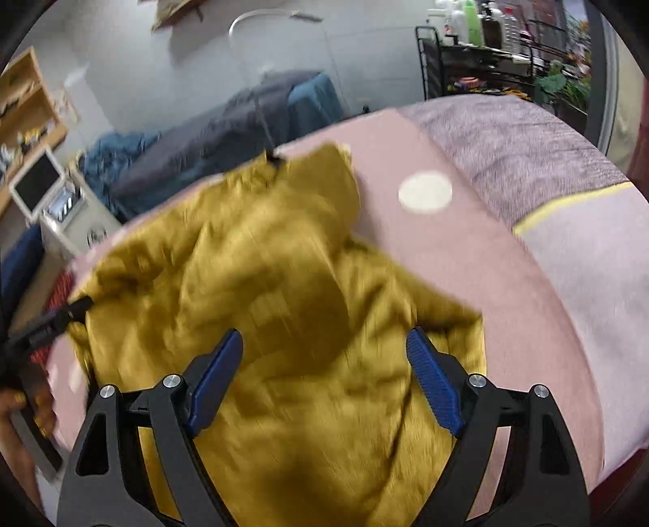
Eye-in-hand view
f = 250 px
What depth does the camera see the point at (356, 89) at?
1105 millimetres.
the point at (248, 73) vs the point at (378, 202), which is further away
The point at (248, 73).
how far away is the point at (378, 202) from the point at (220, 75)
1577 millimetres.
